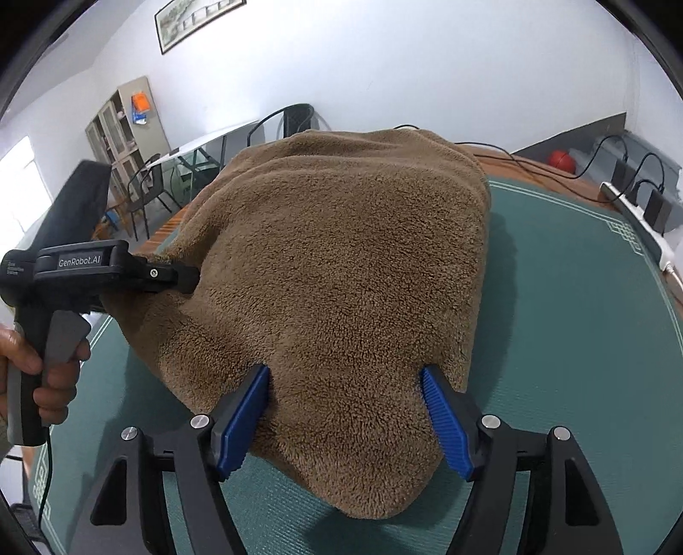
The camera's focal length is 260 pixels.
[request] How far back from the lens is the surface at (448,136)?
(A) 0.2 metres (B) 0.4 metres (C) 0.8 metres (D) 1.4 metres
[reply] (D)
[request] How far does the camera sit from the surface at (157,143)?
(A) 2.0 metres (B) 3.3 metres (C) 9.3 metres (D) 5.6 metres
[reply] (A)
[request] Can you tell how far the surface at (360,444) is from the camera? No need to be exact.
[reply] 0.1 metres
